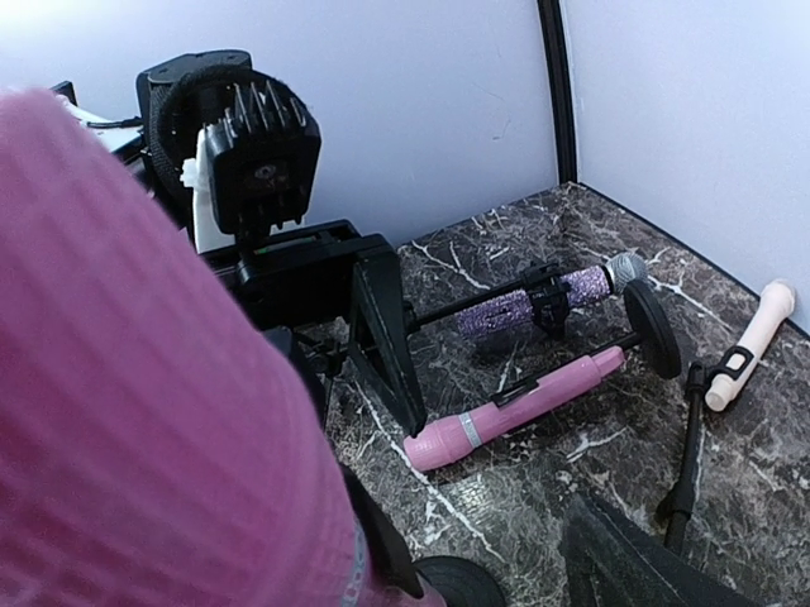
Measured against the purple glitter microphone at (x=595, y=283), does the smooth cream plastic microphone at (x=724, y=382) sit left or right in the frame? right
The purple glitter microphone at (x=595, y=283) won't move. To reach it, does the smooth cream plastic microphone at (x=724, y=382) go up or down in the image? up
